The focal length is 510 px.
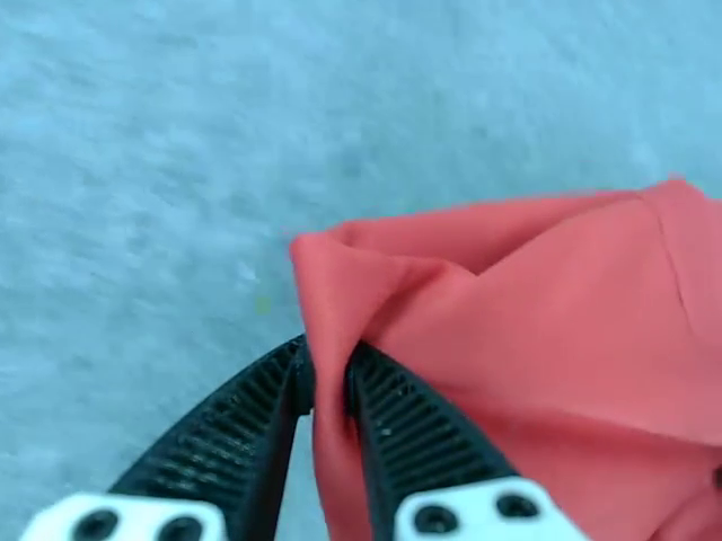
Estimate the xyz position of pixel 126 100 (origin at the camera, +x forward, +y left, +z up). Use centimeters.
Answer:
(24.5, 10.5, 7.8)

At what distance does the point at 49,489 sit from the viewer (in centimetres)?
21.9

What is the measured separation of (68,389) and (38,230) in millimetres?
71

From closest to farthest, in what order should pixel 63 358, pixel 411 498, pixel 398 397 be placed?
pixel 411 498
pixel 398 397
pixel 63 358

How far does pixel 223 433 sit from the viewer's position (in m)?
0.09

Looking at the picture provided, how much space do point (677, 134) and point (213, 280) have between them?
0.34 m

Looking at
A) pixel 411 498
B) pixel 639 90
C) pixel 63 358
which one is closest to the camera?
pixel 411 498

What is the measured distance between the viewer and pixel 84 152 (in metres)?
0.24

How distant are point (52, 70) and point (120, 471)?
0.18 m

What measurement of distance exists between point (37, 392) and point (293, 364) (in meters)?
0.16

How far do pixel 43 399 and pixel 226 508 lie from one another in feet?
0.60

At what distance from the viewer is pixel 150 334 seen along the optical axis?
0.24 m

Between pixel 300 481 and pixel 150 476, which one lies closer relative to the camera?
pixel 150 476

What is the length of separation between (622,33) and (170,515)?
0.41 m

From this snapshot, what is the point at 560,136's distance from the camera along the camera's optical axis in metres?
0.33

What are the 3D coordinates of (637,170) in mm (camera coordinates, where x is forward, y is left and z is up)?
(350, -197, 64)

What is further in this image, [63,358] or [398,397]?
[63,358]

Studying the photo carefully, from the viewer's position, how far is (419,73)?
0.986ft

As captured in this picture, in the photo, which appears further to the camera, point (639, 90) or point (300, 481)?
point (639, 90)

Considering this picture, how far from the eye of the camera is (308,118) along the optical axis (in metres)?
0.27

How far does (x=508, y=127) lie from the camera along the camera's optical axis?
317 mm

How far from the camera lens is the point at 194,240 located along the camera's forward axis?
0.25m

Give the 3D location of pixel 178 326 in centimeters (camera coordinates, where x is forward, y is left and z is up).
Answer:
(24.2, 7.9, -2.9)
